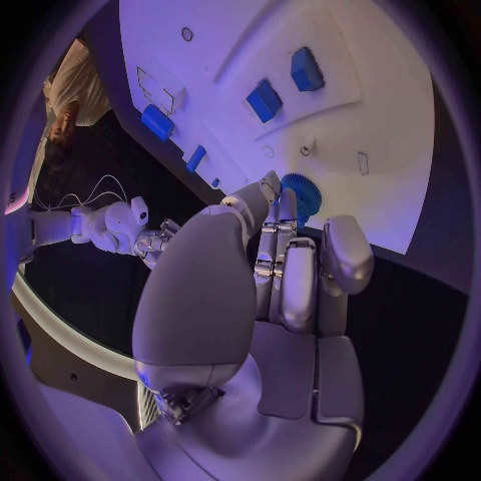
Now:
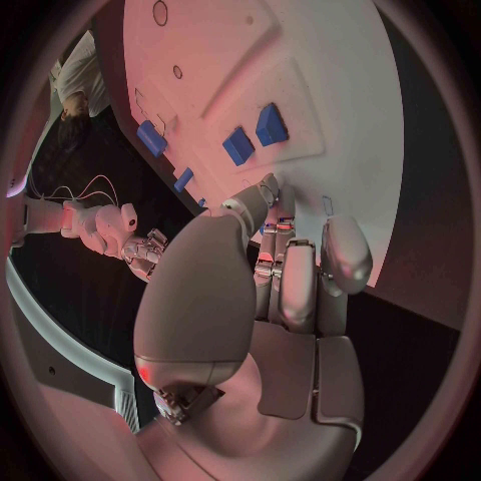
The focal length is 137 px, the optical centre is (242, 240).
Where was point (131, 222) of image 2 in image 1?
[142, 216]
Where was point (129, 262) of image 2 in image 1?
[143, 256]
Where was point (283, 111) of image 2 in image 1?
[317, 56]
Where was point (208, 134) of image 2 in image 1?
[225, 97]
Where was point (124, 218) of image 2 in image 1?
[135, 213]
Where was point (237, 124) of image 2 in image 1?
[262, 77]
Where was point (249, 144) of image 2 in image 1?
[276, 98]
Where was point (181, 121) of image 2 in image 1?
[191, 93]
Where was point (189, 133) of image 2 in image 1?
[200, 104]
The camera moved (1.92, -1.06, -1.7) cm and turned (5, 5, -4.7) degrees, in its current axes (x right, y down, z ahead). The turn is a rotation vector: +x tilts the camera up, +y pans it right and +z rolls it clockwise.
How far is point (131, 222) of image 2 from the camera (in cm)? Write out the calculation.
Match in image 1: (142, 216)
Lens distortion: too large to triangulate
Depth by eye ≈ 26.6 cm
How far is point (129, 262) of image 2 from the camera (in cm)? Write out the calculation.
Match in image 1: (143, 256)
Lens distortion: too large to triangulate
Depth by eye ≈ 25.8 cm
